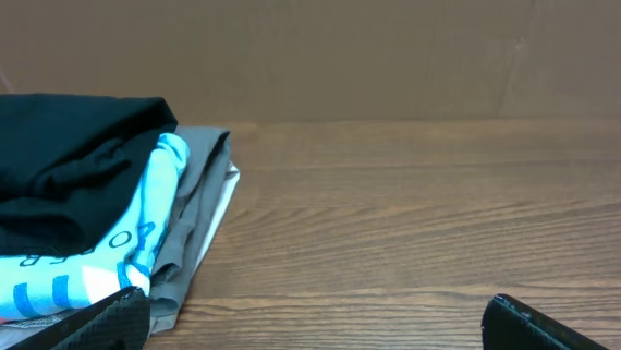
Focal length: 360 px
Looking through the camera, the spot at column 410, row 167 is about 484 millimetres away.
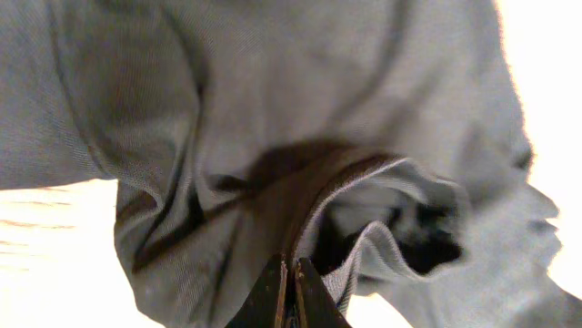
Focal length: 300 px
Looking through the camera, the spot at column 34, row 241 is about 137 millimetres away.
